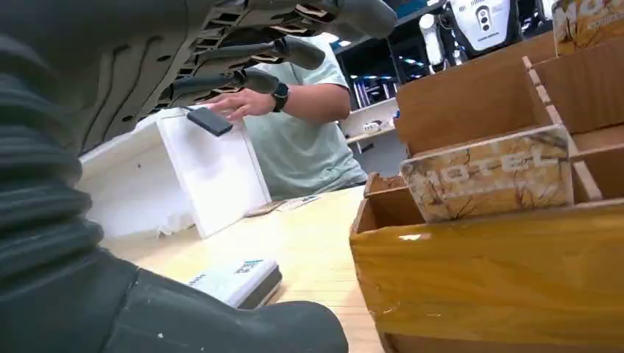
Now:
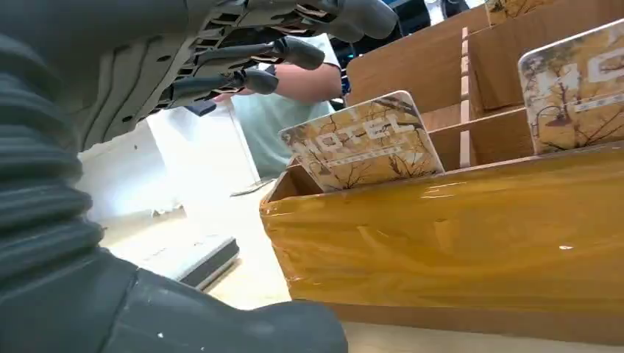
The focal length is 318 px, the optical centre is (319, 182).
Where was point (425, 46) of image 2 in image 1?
[480, 75]
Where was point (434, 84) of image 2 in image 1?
[488, 111]
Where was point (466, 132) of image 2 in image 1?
[582, 163]
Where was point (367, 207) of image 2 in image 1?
[484, 238]
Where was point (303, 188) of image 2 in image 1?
[384, 217]
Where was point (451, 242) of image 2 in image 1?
[586, 277]
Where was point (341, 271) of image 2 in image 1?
[445, 305]
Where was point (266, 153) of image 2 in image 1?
[274, 172]
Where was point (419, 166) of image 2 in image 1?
[548, 198]
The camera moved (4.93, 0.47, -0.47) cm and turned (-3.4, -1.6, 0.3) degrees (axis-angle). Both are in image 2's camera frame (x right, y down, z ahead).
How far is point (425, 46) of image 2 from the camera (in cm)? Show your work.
Same point in image 1: (480, 75)
Lens distortion: small
Without the rotation = (480, 75) rotated by (3.4, 1.6, -0.3) degrees = (494, 51)
Parallax in x = 494 - 425 = 69 px
Pixels from centre = 494 - 319 = 175 px
Depth = (focal length * move right - pixels from centre * move ahead) / parallax = (318 * 4.93 - 175 * (-0.47)) / 69 = (1567.74 - (-82.25)) / 69 = 1649.99 / 69 = 23.9 cm
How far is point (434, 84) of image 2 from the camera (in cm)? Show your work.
Same point in image 1: (488, 111)
Lens distortion: small
Without the rotation = (488, 111) rotated by (3.4, 1.6, -0.3) degrees = (502, 89)
Parallax in x = 502 - 434 = 68 px
Pixels from centre = 502 - 319 = 183 px
Depth = (focal length * move right - pixels from centre * move ahead) / parallax = (318 * 4.93 - 183 * (-0.47)) / 68 = (1567.74 - (-86.01)) / 68 = 1653.75 / 68 = 24.3 cm
